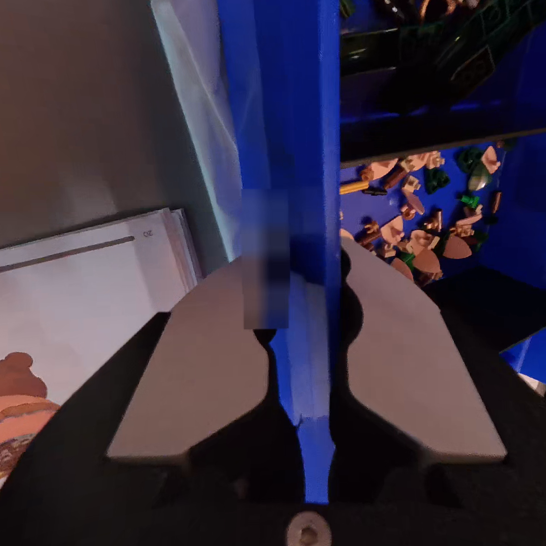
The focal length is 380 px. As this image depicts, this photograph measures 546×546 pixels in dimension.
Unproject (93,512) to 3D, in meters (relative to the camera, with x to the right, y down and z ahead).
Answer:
(-0.026, 0.035, 0.058)

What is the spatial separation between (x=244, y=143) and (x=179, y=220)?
52mm

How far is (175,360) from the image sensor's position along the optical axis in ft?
0.270

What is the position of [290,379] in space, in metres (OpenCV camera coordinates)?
(0.008, 0.042, 0.149)

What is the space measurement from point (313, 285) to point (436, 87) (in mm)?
138

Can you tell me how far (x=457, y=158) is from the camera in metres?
0.220

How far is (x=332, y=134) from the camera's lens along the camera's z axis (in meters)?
0.084

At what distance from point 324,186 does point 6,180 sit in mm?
126

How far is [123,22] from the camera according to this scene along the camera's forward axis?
14.3cm

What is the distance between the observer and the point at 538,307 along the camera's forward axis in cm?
22.1

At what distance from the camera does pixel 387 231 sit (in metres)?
0.219

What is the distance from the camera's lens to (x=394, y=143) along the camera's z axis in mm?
135

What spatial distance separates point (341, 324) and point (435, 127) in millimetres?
111

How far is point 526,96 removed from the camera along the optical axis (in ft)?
0.686

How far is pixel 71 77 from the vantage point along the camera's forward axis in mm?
144

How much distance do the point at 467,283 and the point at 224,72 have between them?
203 millimetres

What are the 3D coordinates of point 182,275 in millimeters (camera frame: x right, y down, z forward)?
(-43, 1, 193)
